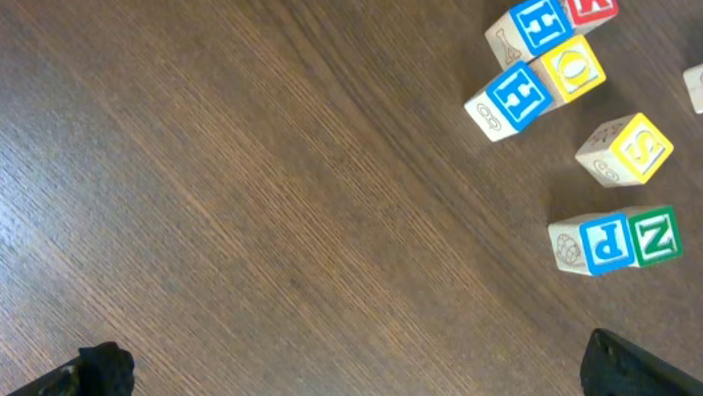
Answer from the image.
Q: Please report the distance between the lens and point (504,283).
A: 10.4 inches
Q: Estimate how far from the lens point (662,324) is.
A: 11.0 inches
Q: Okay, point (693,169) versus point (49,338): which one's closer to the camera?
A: point (49,338)
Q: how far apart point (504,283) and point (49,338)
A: 10.4 inches
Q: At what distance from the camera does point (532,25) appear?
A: 9.7 inches
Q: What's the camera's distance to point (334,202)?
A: 10.0 inches
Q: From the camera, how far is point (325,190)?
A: 10.0 inches
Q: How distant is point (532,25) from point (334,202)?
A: 5.9 inches
